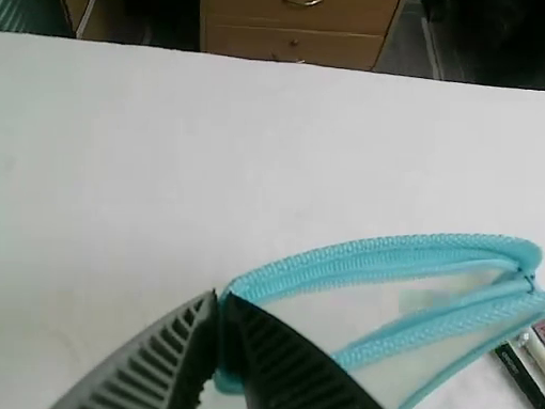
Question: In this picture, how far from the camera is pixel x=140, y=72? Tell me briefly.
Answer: The estimated depth of pixel x=140, y=72 from the camera is 38.8 centimeters.

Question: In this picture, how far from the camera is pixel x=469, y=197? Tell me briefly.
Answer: The estimated depth of pixel x=469, y=197 from the camera is 38.4 centimeters.

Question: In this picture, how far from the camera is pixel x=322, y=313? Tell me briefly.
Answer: The estimated depth of pixel x=322, y=313 from the camera is 33.7 centimeters.

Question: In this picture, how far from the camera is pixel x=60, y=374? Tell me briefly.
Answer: The estimated depth of pixel x=60, y=374 from the camera is 28.8 centimeters.

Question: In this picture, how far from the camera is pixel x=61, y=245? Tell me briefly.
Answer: The estimated depth of pixel x=61, y=245 from the camera is 31.9 centimeters.

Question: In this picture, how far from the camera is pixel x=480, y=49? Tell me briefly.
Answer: The estimated depth of pixel x=480, y=49 from the camera is 159.2 centimeters.

